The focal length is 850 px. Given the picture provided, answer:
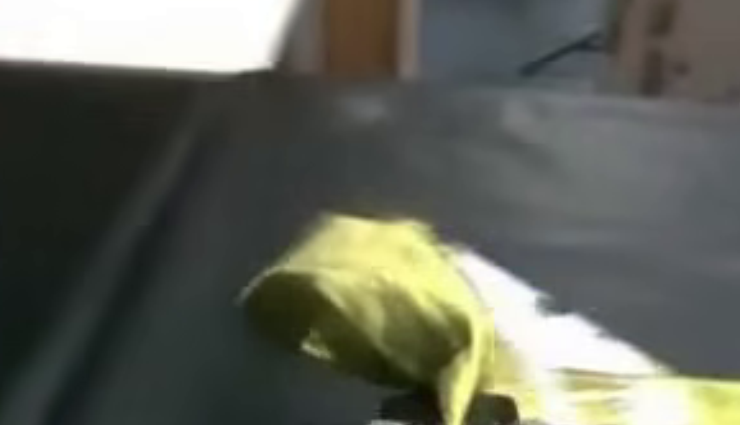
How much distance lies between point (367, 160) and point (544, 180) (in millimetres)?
113

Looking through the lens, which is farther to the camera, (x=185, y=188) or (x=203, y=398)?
(x=185, y=188)

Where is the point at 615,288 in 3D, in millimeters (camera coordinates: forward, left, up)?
(443, -132, -40)

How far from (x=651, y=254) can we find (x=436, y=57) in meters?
2.182

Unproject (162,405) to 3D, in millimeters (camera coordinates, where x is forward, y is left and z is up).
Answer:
(370, 89, -84)

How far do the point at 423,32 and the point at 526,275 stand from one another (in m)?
2.393

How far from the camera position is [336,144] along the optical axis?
0.556 metres

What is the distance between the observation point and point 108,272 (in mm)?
441

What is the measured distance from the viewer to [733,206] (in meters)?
0.513

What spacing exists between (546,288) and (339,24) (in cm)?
83.1

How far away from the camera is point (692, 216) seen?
50.3 centimetres

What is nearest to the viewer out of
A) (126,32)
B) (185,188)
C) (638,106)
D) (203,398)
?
(203,398)

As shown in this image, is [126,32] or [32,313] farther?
[126,32]

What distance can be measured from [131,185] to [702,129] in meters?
0.392

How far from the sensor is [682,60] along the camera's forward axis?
1.507 m

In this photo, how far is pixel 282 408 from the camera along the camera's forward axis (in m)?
0.371

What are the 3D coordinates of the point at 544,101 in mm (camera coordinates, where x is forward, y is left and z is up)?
(614, -129, 82)

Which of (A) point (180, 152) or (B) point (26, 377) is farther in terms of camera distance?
(A) point (180, 152)

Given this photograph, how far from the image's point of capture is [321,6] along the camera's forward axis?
1.216 metres

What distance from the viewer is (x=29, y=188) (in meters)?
0.501

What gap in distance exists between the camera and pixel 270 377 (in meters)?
0.385

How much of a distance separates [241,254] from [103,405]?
0.118m

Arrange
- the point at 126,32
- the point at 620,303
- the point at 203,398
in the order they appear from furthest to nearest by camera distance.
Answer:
1. the point at 126,32
2. the point at 620,303
3. the point at 203,398
